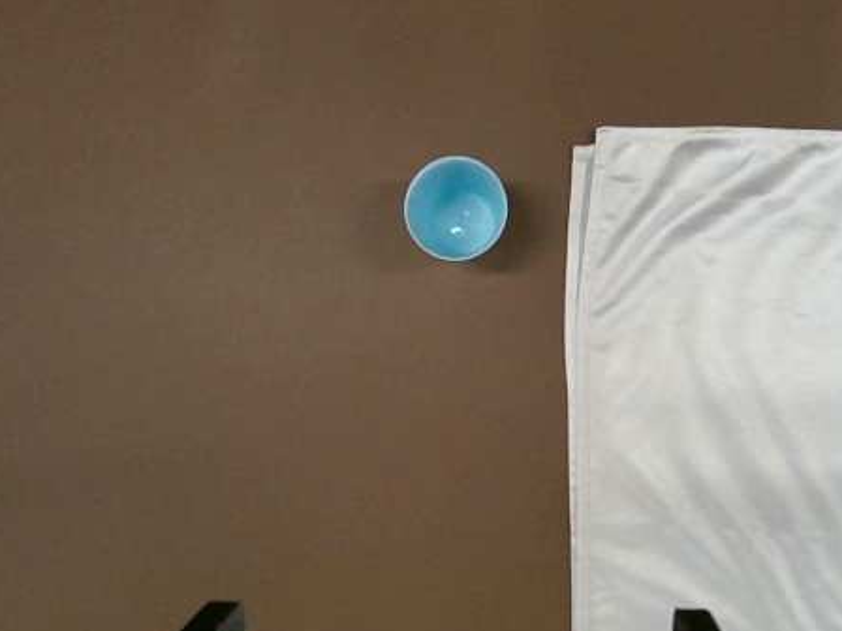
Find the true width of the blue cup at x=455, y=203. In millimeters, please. 79 millimeters
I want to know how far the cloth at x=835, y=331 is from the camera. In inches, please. 24.3 inches
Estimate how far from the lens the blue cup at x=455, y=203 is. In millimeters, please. 606 millimeters
